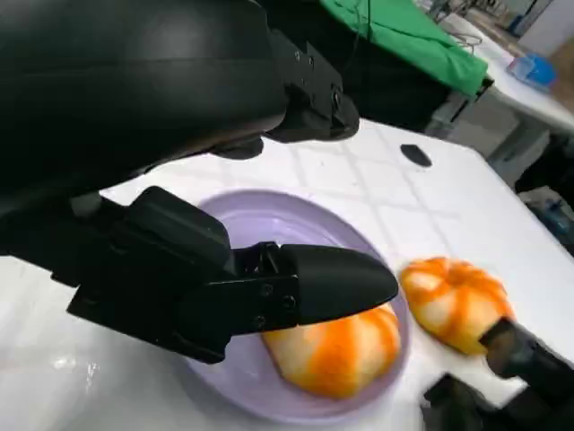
distance from camera to the plate at (x=270, y=220)? Use cm. No need to be exact. -> 32 cm.
distance from camera to pixel (x=325, y=166)? Use cm. No need to be exact. -> 43 cm.
distance from camera to pixel (x=465, y=168)? Use cm. No need to be exact. -> 59 cm.
distance from camera to pixel (x=458, y=272)? Use cm. No need to be exact. -> 33 cm.
distance from camera to pixel (x=445, y=189)? Use cm. No need to be exact. -> 51 cm.
